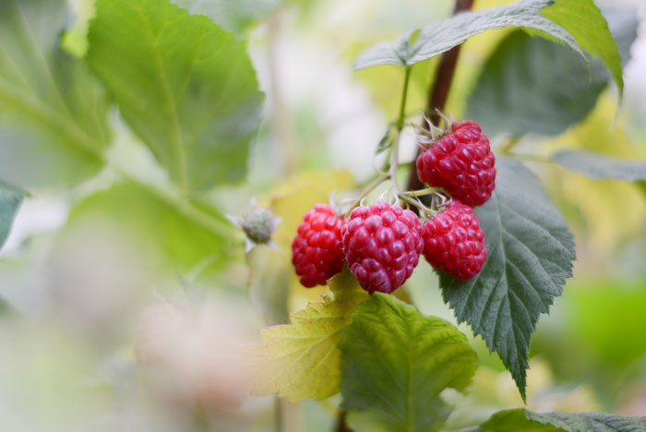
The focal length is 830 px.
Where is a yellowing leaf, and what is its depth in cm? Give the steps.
Position in the image: (306, 347)
Edge pixels: (261, 395), (356, 282)
Size in pixels = √((356 - 261)² + (395 - 282)²) = 148 px
True size ≈ 3.5 cm
Depth = focal length · true size / size in pixels = 830 · 3.5 / 148 = 19.6 cm
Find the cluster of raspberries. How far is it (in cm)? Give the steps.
Position in the image: (400, 230)
Edge pixels: (301, 282), (495, 174)
Size in pixels = √((495 - 301)² + (282 - 174)²) = 222 px
True size ≈ 5.2 cm
Depth = focal length · true size / size in pixels = 830 · 5.2 / 222 = 19.4 cm
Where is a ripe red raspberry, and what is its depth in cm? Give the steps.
Position in the image: (382, 246)
Edge pixels: (380, 292), (384, 202)
Size in pixels = √((384 - 380)² + (292 - 202)²) = 90 px
True size ≈ 2.0 cm
Depth = focal length · true size / size in pixels = 830 · 2.0 / 90 = 18.4 cm
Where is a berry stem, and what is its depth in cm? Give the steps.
Position in the image: (399, 133)
Edge pixels: (395, 194), (407, 67)
Size in pixels = √((407 - 395)² + (194 - 67)²) = 128 px
True size ≈ 3.2 cm
Depth = focal length · true size / size in pixels = 830 · 3.2 / 128 = 20.8 cm
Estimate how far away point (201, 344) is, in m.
0.24
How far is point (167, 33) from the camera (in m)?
0.22
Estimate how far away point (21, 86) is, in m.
0.26
